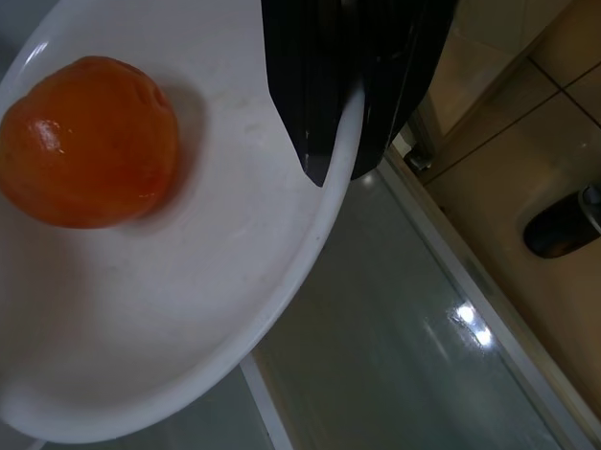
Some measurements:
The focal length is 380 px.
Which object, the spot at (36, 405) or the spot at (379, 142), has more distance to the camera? The spot at (36, 405)
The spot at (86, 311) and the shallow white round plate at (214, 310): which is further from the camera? The spot at (86, 311)
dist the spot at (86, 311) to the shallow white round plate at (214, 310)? 0.061m
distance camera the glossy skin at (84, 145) 0.136m
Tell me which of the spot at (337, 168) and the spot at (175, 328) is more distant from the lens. The spot at (175, 328)
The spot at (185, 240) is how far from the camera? 0.142m
